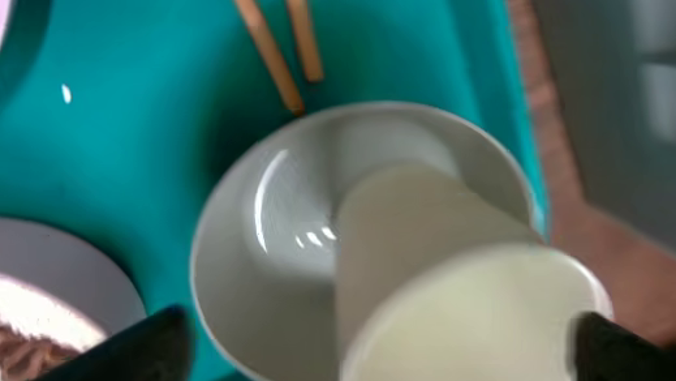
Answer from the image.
To grab the empty pale round bowl located at (259, 222), do I steer left or right?
Answer: Left.
